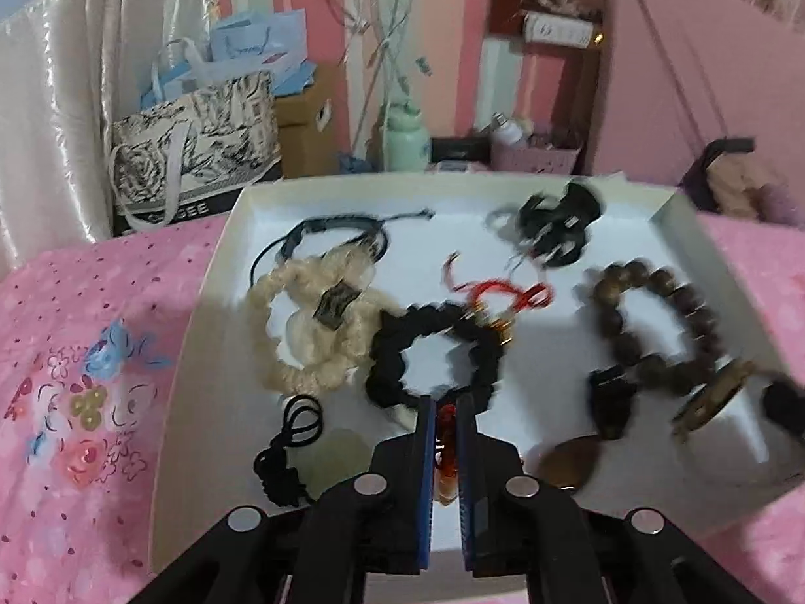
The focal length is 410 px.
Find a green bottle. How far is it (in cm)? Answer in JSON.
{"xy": [406, 137], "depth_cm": 78.2}
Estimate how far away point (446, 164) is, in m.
0.876
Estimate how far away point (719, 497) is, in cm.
15.9
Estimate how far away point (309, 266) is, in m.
0.196
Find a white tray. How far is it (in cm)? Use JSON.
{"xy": [220, 284], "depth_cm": 20.3}
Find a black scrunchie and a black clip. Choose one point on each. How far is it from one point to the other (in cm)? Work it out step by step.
Black scrunchie: at (435, 360), depth ~ 20.6 cm
Black clip: at (560, 226), depth ~ 24.3 cm
Difference in the image plane ~ 10.9 cm
Depth difference = 24.3 - 20.6 = 3.7 cm
Distance = sqrt(difference in the image plane**2 + depth difference**2) = sqrt(10.9**2 + 3.7**2) = 11.5 cm
